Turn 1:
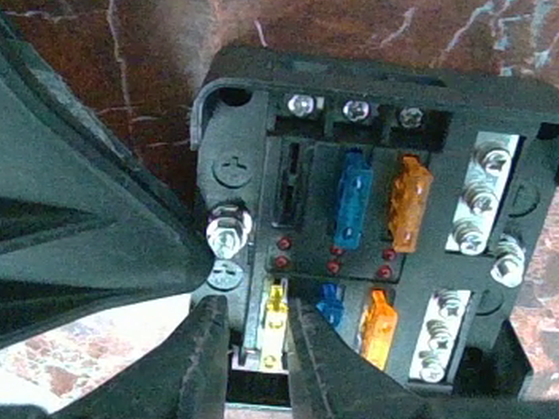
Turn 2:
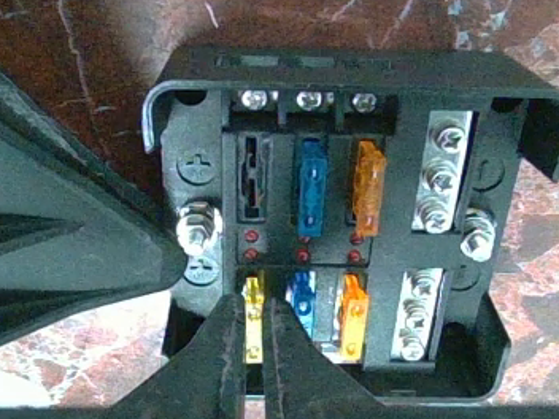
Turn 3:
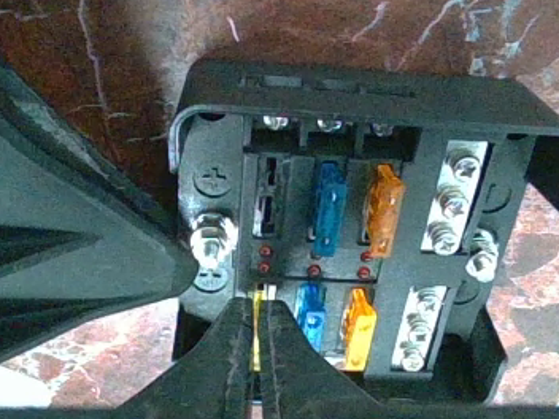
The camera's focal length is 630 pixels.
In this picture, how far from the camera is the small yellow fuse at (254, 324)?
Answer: ~0.126 m
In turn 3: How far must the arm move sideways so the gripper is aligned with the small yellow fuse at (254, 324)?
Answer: right 0.004 m
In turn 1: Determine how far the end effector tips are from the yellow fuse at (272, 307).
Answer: ~0.009 m
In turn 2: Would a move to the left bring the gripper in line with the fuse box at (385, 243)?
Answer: nope
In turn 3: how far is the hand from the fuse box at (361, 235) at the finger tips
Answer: ~0.034 m
